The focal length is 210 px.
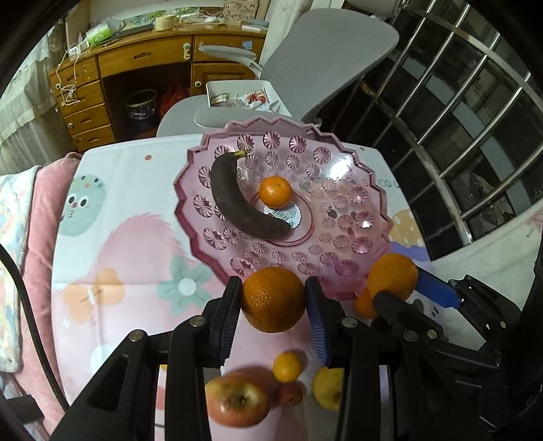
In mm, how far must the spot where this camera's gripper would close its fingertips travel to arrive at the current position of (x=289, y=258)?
131

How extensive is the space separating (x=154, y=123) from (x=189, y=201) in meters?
1.305

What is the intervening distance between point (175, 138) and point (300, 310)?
34.4cm

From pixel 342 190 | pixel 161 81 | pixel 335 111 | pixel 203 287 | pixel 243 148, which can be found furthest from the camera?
pixel 161 81

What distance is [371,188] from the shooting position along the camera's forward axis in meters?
0.278

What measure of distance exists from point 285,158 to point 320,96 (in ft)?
0.817

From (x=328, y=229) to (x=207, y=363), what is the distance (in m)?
0.254

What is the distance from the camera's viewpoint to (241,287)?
11.1 centimetres

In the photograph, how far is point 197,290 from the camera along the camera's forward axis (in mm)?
224

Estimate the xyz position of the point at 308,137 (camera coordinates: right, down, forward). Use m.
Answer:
(0.059, -0.145, 0.303)

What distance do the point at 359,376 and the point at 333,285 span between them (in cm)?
16.0

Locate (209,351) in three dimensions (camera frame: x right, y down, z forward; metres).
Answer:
(-0.022, 0.045, 0.066)

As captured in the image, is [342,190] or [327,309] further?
[342,190]

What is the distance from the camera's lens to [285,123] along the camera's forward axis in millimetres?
291

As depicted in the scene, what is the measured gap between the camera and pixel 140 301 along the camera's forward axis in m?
0.200

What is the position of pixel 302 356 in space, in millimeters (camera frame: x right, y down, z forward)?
(38, 150, 216)

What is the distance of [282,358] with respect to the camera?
7.56 inches

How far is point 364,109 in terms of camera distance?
585 mm

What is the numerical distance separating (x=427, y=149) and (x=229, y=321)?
0.601 metres

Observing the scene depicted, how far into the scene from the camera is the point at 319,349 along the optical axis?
0.248 feet

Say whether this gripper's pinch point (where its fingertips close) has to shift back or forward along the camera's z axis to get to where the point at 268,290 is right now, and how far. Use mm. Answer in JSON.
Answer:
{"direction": "back", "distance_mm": 27}

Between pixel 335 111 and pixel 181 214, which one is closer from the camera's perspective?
pixel 181 214

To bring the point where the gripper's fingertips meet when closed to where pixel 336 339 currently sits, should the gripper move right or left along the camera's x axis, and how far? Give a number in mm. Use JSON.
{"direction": "right", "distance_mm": 26}

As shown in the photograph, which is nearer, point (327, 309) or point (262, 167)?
point (327, 309)

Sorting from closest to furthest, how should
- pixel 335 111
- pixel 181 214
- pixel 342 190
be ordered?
pixel 181 214
pixel 342 190
pixel 335 111

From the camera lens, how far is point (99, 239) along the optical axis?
21.4cm

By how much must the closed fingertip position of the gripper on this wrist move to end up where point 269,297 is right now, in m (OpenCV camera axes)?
(0.000, -0.001, -0.029)
